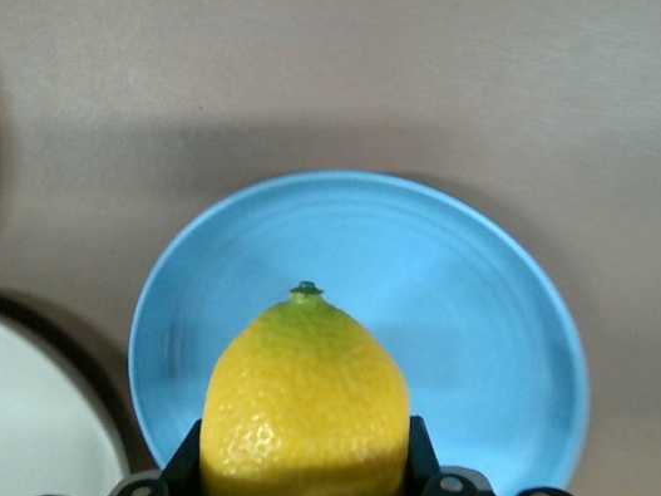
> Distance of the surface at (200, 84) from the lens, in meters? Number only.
0.21
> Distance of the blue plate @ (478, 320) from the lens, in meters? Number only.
0.20
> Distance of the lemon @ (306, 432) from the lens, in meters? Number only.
0.11
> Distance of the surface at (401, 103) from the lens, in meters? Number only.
0.20
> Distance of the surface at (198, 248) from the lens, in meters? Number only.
0.20
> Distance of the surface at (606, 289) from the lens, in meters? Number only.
0.20
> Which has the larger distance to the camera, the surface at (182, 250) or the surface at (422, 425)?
surface at (182, 250)
